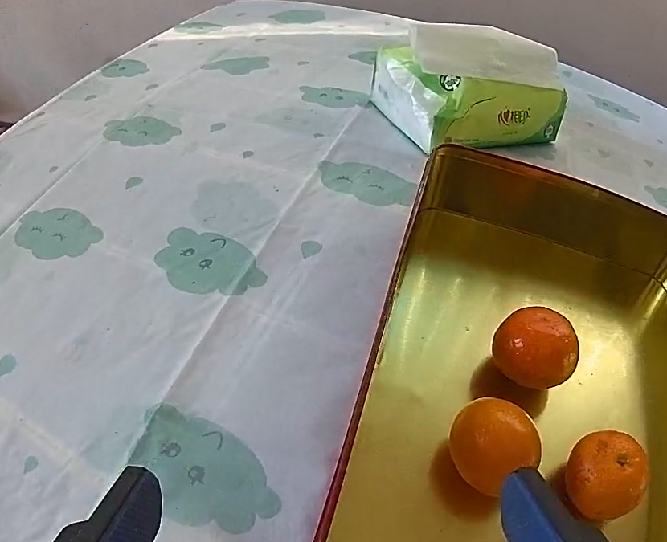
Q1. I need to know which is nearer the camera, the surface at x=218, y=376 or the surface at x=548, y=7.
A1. surface at x=218, y=376

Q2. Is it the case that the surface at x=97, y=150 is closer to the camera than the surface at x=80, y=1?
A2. Yes

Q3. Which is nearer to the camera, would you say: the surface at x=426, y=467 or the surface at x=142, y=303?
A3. surface at x=426, y=467

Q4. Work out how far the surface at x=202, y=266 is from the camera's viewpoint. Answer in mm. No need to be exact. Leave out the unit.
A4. 259

